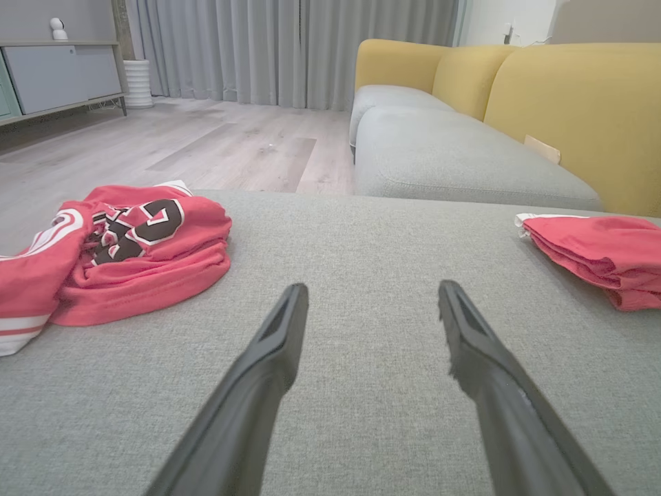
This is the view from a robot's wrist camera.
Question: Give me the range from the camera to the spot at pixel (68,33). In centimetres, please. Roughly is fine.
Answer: 266

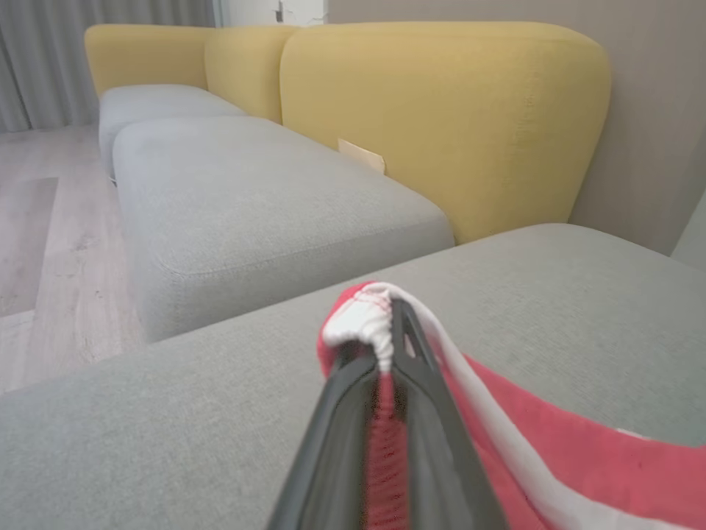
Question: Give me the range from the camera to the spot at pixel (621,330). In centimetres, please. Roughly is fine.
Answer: 34

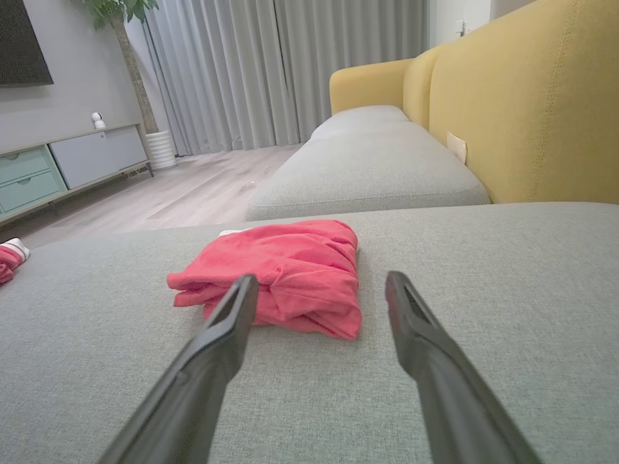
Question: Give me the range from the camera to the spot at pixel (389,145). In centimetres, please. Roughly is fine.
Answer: 101

